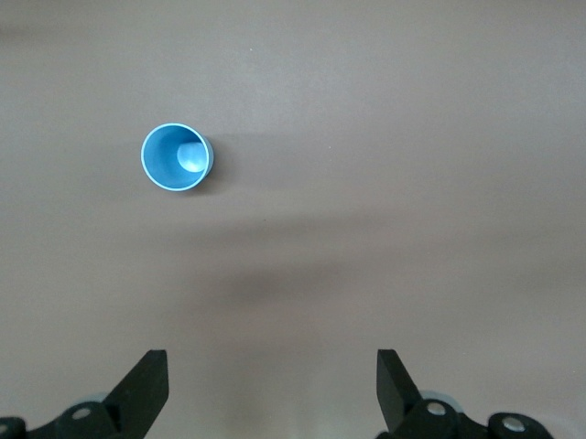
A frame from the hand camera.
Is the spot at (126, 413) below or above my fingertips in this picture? below
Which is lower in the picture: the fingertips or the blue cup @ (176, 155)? the fingertips
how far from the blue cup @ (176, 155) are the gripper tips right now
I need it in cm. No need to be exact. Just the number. 41
